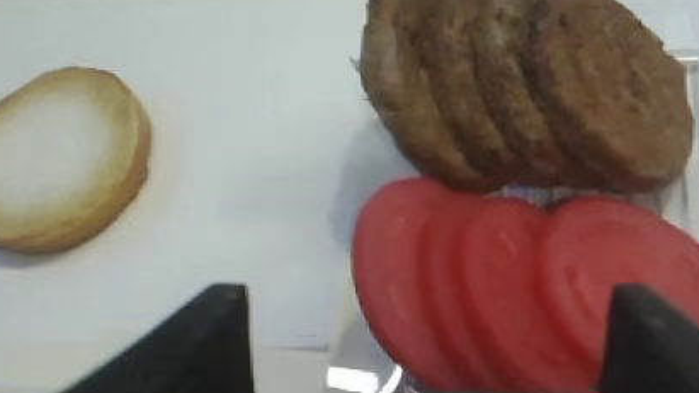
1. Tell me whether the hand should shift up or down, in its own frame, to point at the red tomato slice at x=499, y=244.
Move the gripper down.
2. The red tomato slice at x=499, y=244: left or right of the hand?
Right for the red tomato slice at x=499, y=244.
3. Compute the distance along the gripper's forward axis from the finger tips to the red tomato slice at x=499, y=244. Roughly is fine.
Roughly 16 cm.
